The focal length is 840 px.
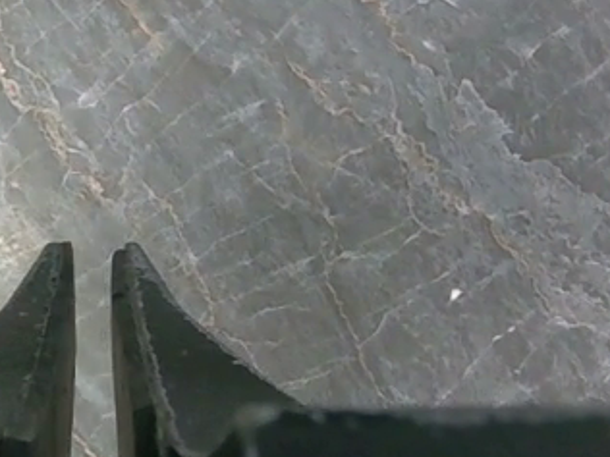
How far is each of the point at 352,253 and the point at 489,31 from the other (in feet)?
0.234

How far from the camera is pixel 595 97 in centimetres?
25.2

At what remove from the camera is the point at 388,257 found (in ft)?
0.828

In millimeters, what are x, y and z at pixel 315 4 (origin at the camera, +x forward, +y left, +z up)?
(228, -2, 60)

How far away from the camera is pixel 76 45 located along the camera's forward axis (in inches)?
8.54

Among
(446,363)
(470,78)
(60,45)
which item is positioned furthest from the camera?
(446,363)

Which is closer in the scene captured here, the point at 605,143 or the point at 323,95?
the point at 323,95

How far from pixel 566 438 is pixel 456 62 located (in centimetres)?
21.2

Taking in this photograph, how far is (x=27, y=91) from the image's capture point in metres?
0.217

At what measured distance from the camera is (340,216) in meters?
0.246

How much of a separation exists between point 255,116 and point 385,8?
0.045m

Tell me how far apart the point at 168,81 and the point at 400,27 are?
2.53 inches

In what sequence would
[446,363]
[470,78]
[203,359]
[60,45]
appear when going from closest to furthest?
[203,359], [60,45], [470,78], [446,363]

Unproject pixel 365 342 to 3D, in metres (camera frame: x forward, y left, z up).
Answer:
(0.258, -0.016, -0.033)

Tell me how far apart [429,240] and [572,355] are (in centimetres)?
5.7

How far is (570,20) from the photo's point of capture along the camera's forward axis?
9.62 inches

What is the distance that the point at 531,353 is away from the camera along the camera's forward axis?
0.270m

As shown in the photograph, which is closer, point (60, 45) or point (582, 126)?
point (60, 45)

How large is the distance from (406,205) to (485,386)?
6.2 centimetres

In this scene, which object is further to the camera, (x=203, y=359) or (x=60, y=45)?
(x=60, y=45)

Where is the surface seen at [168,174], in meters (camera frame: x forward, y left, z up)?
(0.232, 0.038, 0.015)

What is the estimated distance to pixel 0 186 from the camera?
0.222m

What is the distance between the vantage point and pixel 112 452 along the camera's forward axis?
0.824 feet
